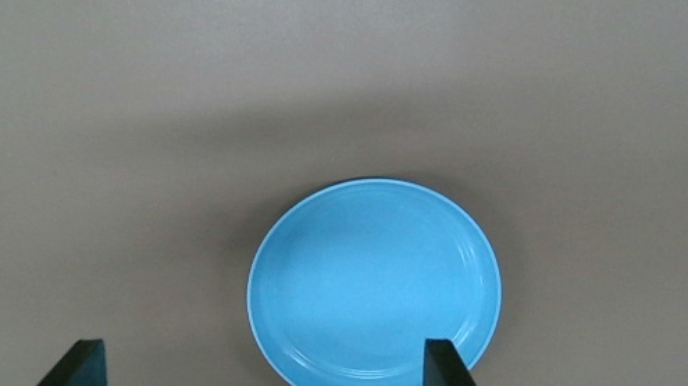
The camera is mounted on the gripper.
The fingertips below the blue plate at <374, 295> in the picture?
Yes.

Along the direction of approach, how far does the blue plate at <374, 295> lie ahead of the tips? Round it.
Something like 27 cm.

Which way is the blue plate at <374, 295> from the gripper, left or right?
Right.

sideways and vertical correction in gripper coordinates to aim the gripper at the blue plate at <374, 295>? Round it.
Shift 7 cm to the right and 8 cm down.

